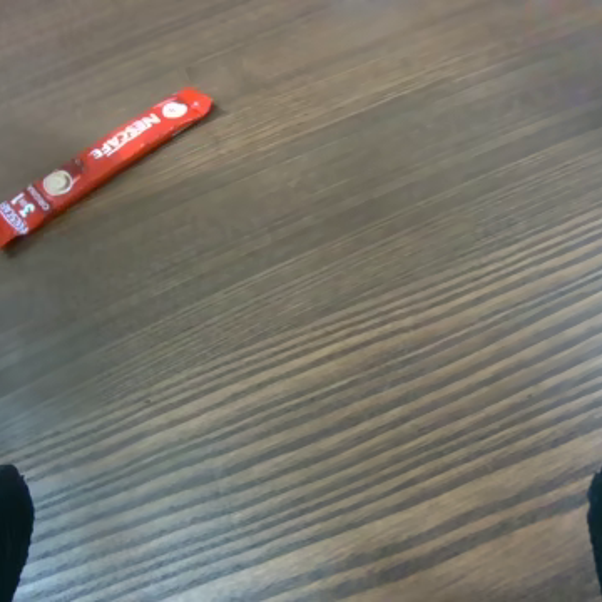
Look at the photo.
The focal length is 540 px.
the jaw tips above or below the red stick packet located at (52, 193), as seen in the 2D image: below
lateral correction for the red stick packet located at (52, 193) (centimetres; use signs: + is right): -15.1
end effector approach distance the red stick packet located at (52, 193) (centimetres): 23.8
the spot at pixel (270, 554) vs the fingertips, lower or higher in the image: lower
